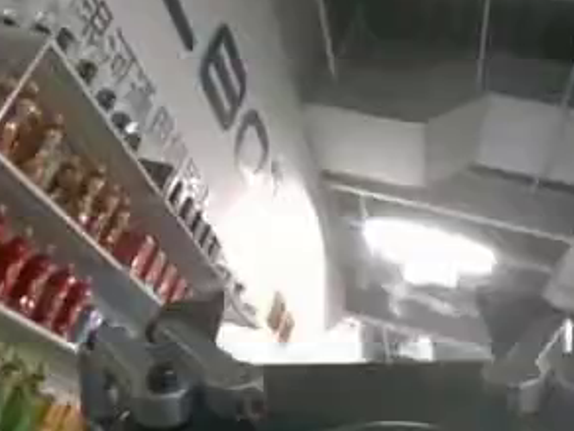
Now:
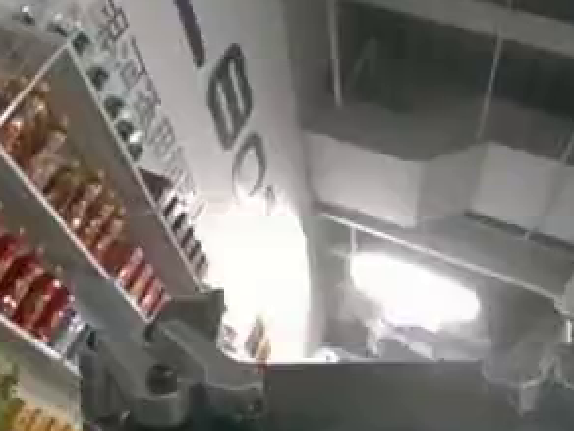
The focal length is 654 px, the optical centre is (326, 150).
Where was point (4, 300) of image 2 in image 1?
[22, 301]
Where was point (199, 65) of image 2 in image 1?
[189, 49]
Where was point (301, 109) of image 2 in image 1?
[298, 82]
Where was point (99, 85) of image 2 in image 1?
[89, 79]
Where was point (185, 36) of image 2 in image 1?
[171, 21]
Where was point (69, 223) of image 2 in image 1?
[76, 219]
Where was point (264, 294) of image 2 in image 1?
[280, 270]
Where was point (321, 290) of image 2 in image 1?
[336, 259]
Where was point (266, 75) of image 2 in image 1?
[258, 52]
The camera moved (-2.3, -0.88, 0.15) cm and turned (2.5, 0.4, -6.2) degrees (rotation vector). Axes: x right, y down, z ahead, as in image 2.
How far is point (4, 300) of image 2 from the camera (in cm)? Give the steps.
In image 1: (22, 301)
Lens distortion: small
Without the rotation = (22, 301) rotated by (-2.5, -0.4, 6.2) degrees = (-3, 297)
Parallax in x = -3 - 4 = -7 px, too small to triangulate
Depth by eye: about 194.9 cm
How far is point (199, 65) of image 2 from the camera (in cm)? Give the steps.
In image 1: (189, 49)
Lens distortion: small
Without the rotation = (189, 49) rotated by (-2.5, -0.4, 6.2) degrees = (195, 64)
Parallax in x = 195 - 199 = -4 px, too small to triangulate
Depth by eye: about 331.5 cm
